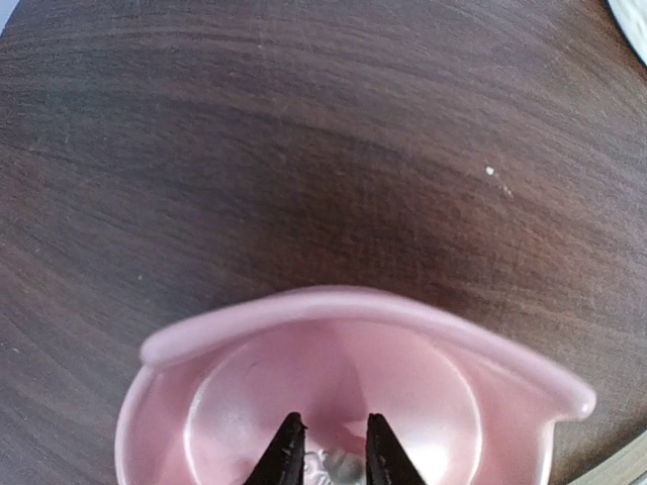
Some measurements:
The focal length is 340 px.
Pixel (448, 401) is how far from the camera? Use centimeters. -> 10.7
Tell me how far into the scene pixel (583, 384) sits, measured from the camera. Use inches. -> 4.3
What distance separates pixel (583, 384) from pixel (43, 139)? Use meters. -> 0.258
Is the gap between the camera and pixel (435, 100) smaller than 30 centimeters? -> yes
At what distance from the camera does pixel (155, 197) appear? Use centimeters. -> 10.9
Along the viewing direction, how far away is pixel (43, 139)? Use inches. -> 4.3
